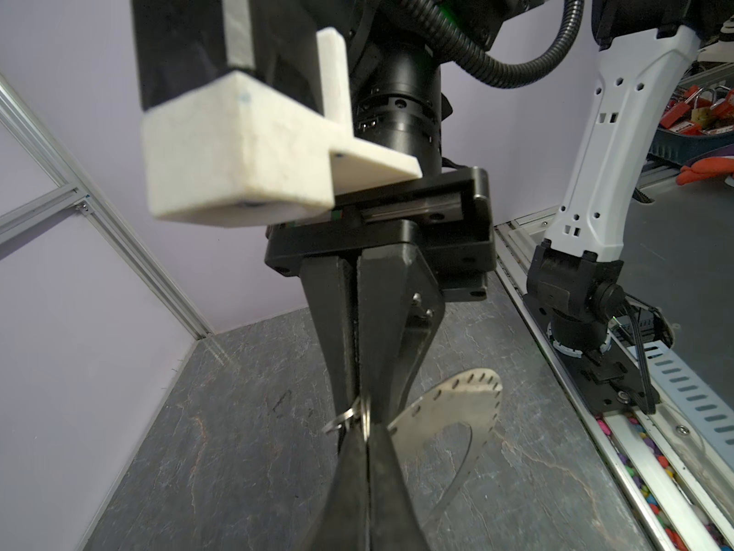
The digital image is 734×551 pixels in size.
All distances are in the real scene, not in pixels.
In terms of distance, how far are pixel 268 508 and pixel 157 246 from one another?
22.26 inches

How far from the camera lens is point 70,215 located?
58.9 centimetres

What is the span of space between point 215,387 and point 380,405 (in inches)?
24.05

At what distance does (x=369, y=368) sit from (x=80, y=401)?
0.67 m

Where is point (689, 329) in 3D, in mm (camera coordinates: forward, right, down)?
(392, 400, 63)

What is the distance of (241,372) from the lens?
2.035 feet

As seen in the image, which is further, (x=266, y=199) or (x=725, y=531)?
(x=725, y=531)

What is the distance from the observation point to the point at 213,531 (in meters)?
0.41

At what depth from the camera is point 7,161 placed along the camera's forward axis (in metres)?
0.51

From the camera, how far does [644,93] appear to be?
27.9cm

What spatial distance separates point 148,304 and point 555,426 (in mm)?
806

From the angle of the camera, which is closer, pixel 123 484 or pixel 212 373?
pixel 123 484

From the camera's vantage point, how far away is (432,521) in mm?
333

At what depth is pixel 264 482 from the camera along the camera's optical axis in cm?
43.1

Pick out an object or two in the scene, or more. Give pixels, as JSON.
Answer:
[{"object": "keyring", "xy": [453, 414]}]

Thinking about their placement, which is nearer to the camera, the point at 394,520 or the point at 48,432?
the point at 394,520

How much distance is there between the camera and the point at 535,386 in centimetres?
40.4

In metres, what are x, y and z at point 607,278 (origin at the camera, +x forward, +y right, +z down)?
(0.331, 0.253, 0.003)
